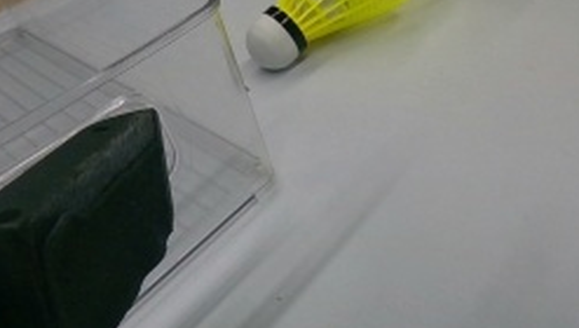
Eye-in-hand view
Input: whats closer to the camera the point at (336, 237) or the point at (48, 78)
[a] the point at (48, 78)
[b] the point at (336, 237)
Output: b
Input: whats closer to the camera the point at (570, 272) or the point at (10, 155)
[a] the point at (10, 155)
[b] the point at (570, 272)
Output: a
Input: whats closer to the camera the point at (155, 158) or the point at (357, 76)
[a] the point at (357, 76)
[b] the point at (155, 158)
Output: b
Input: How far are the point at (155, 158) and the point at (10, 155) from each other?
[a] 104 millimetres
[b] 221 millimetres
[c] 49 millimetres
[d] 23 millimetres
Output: c
